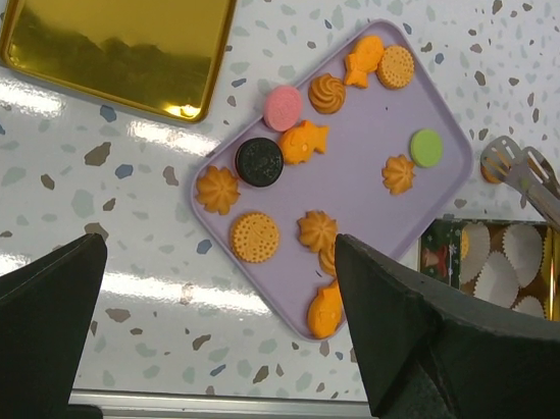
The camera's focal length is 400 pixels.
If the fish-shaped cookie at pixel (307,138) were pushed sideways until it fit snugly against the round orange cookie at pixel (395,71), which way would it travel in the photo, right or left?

right

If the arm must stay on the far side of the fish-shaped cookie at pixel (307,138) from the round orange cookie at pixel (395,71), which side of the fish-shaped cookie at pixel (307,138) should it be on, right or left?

left

